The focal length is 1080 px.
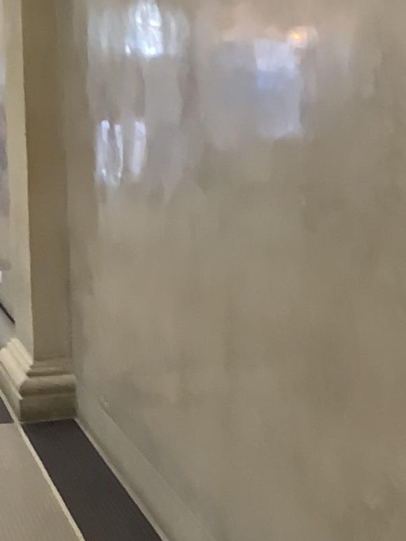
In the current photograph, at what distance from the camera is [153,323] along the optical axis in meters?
3.71

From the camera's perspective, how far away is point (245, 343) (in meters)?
2.91

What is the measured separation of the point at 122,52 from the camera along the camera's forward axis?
151 inches

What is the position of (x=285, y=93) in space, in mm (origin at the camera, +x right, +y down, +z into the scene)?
(192, -412, 2554)

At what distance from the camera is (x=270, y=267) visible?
2716 millimetres

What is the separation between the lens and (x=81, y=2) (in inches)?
177

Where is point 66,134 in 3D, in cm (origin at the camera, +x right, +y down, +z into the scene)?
(-62, -62, 488)

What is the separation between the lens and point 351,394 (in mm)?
2333

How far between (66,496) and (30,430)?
84cm

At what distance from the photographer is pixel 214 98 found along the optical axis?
301 centimetres

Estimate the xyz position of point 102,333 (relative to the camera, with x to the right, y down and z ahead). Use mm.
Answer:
(-416, 260, 4456)

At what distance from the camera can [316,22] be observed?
238 cm

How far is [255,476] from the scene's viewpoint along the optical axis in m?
2.90
